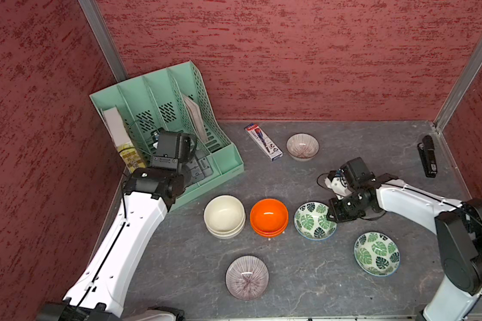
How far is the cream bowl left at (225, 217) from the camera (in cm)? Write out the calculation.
Physical size ≈ 13.1 cm
Endpoints: (225, 194), (225, 240)
Size in pixels = 240 - 194 = 46 px
Focal length ≈ 310 px
Depth = focal length · physical size / size in pixels = 310 · 13.1 / 46 = 88.3 cm
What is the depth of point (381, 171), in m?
1.095
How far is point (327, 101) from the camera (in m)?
1.194
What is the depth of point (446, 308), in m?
0.592
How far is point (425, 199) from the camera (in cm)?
57.7
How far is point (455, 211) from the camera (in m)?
0.523
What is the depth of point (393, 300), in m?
0.823
